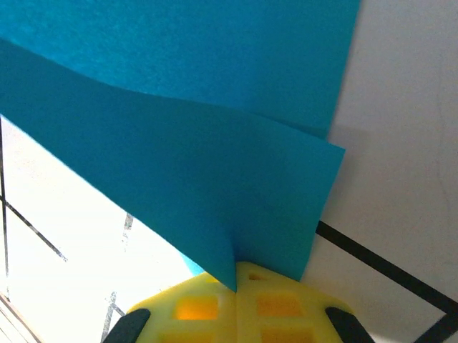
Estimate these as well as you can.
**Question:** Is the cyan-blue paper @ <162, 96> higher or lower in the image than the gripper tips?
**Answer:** higher

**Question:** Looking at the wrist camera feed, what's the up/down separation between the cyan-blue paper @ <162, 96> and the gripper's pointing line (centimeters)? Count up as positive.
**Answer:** 5.5

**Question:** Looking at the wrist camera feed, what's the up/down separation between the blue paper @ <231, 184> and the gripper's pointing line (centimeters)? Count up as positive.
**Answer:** 3.3

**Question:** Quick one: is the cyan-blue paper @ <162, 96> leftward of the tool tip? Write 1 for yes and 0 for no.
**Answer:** 1

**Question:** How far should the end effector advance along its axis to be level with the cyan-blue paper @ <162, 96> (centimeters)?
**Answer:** 2.0

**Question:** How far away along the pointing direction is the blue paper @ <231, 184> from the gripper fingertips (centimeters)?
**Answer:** 0.5

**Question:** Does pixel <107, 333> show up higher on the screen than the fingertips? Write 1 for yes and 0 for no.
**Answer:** 0

